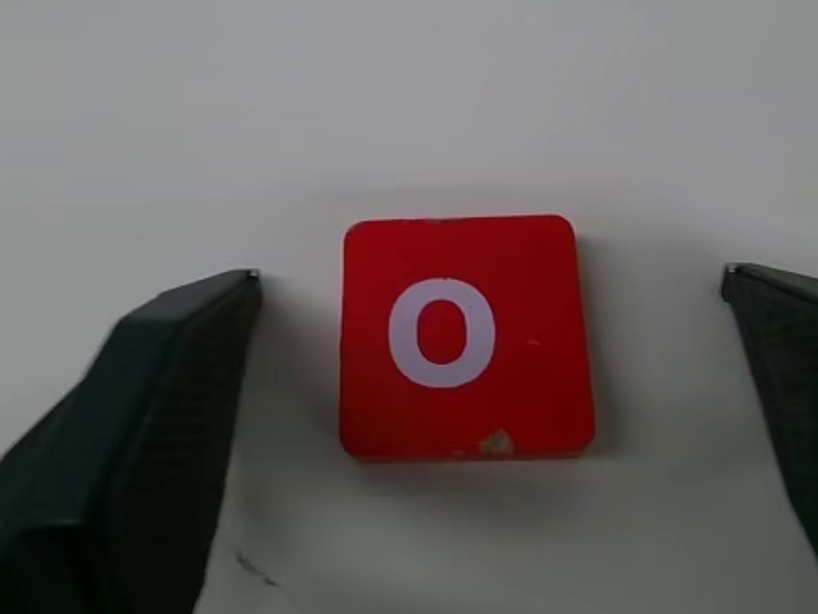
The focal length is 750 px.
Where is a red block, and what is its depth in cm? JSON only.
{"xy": [467, 365], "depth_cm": 9.2}
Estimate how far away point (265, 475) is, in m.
0.095
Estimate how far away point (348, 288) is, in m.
0.096
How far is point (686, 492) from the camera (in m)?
0.093
